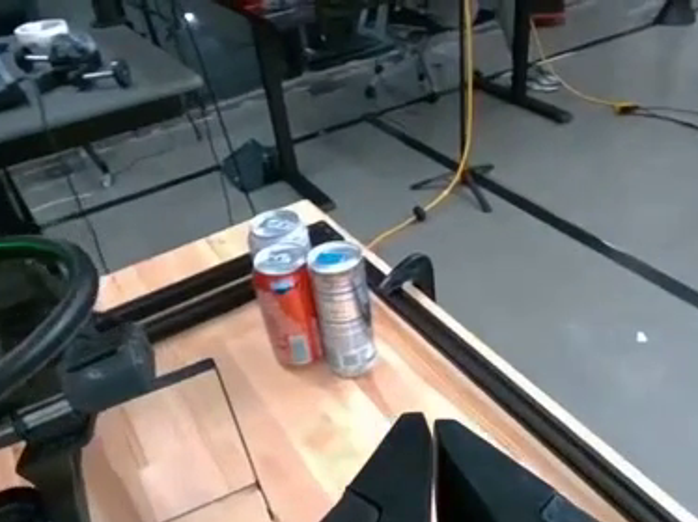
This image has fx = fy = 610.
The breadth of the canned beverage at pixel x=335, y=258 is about 5.0cm.
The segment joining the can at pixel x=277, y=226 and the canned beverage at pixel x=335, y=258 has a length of 11.3cm.
